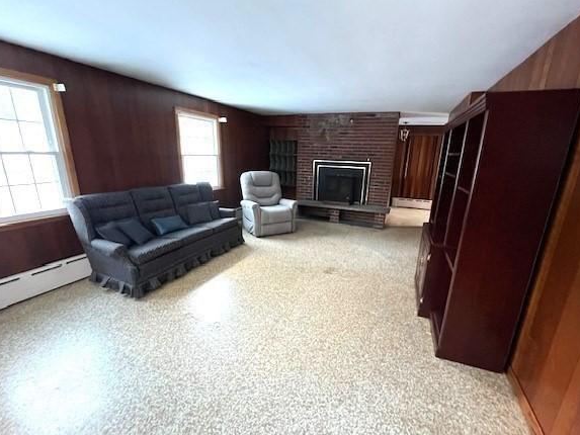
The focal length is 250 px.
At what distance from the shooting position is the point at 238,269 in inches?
123

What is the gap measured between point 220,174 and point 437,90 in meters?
3.79

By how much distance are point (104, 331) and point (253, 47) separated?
8.56 ft

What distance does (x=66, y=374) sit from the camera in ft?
5.35

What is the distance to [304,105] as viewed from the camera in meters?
4.56

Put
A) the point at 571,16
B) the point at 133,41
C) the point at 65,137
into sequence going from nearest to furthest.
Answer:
the point at 571,16 < the point at 133,41 < the point at 65,137

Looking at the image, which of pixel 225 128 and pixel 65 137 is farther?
pixel 225 128

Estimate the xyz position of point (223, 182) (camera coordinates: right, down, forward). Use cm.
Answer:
(-130, -68, 502)

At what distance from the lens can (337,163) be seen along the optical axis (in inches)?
211

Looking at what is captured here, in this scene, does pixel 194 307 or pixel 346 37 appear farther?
pixel 194 307

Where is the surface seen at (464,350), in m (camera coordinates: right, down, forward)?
(1.22, 0.93, 1.65)

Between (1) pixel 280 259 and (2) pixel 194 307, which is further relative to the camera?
(1) pixel 280 259

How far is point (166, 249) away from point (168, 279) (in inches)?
13.7

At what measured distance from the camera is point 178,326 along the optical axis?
2082 millimetres

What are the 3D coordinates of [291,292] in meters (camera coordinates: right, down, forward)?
(0.02, 0.80, 2.58)

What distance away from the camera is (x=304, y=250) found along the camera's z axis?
377 cm

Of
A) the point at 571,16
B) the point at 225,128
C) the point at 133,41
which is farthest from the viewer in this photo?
the point at 225,128

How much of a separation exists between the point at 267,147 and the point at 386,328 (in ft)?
16.9

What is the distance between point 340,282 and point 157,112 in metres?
3.40

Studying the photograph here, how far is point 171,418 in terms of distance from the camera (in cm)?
134

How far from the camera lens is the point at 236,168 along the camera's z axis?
533 centimetres

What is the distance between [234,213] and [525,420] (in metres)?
3.67

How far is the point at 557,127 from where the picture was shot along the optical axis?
125cm
